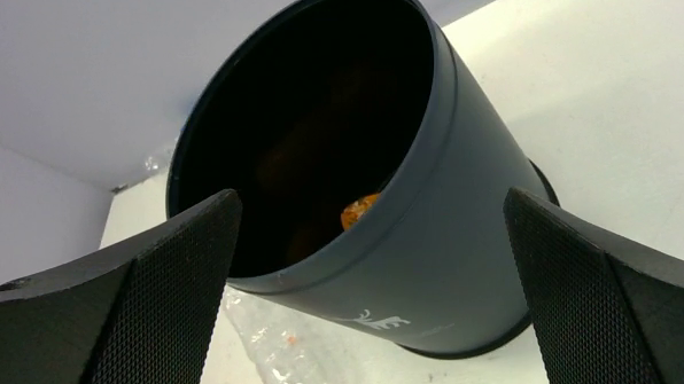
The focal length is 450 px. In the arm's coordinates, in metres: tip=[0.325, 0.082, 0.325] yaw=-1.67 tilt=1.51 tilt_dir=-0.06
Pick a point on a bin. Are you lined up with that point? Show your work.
Bin: pixel (459, 234)
Going straight down, the gripper lands at: (584, 350)
Offset right in the image: about -0.023 m
Offset up in the image: about 0.039 m
Image right, in the arm's axes = (cos(yaw), sin(yaw)) = (cos(-1.67), sin(-1.67)) = (-0.099, -0.995)
Image up, in the arm's axes = (-sin(yaw), cos(yaw)) = (0.995, -0.099)
Move = offset right * image right + offset up * image up = -0.023 * (-0.099, -0.995) + 0.039 * (0.995, -0.099) = (0.041, 0.019) m
Goal = tip + move = (0.325, 0.082) + (0.041, 0.019) = (0.366, 0.101) m
Length of the move = sqrt(0.041^2 + 0.019^2) = 0.045 m
Lined up (within 0.02 m)? 0.045 >= 0.02, so no
